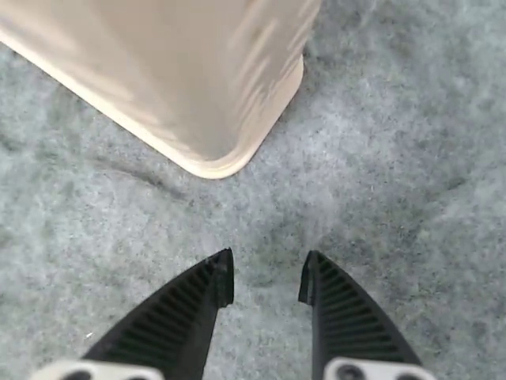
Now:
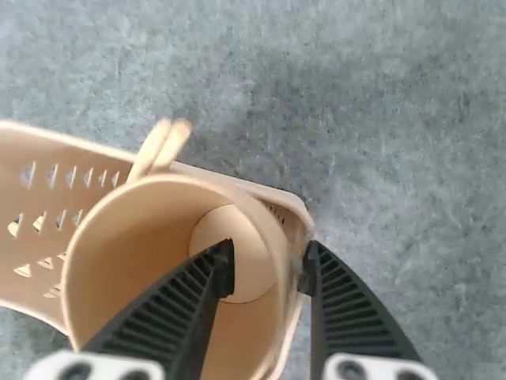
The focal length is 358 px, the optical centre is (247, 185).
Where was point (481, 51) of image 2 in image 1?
out of view
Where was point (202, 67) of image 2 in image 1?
out of view
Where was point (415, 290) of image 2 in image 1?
[432, 306]
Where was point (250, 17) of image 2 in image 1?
out of view
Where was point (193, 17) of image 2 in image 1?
out of view
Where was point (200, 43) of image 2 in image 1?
out of view
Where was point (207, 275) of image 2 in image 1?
on the gripper
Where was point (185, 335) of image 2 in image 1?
on the gripper
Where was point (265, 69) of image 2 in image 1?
out of view
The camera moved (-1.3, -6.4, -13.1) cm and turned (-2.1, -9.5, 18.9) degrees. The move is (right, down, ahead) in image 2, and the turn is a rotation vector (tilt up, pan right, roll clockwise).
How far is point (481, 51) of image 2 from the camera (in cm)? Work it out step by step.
Same point in image 1: out of view, so can't triangulate
Depth by eye: about 25.2 cm
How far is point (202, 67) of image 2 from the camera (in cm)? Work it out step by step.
Same point in image 1: out of view, so can't triangulate
Depth by eye: about 28.6 cm
